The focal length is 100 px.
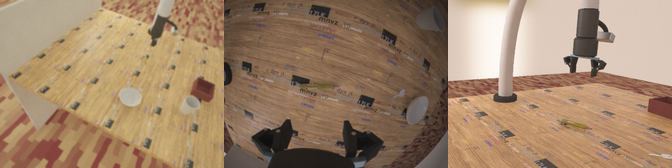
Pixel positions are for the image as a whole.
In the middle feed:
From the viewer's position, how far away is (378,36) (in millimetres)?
227

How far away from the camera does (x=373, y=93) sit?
0.273m

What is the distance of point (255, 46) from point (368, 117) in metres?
0.401

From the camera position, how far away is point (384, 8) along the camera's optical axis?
0.204 meters

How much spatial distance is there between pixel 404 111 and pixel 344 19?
355mm

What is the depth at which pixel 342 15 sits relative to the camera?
20.7 cm

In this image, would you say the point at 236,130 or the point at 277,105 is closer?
the point at 277,105

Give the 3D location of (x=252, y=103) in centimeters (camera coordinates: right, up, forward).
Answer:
(-28.5, -6.5, 26.0)

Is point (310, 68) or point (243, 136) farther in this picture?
point (243, 136)

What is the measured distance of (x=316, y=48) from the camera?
0.749 ft

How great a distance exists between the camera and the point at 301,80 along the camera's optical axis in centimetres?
24.9

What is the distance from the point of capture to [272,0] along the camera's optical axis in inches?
6.78

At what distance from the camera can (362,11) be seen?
0.206 meters

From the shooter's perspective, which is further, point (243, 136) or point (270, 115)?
point (243, 136)

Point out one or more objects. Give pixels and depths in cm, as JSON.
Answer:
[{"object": "key", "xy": [400, 93], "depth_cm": 27.7}, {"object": "marker", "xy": [316, 86], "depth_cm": 24.4}, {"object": "bowl", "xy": [417, 109], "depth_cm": 30.3}]

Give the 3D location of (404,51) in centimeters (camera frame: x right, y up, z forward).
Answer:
(20.5, 9.7, 24.1)

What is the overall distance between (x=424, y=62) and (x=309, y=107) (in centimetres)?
41.3

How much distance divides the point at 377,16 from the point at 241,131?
2.367 feet
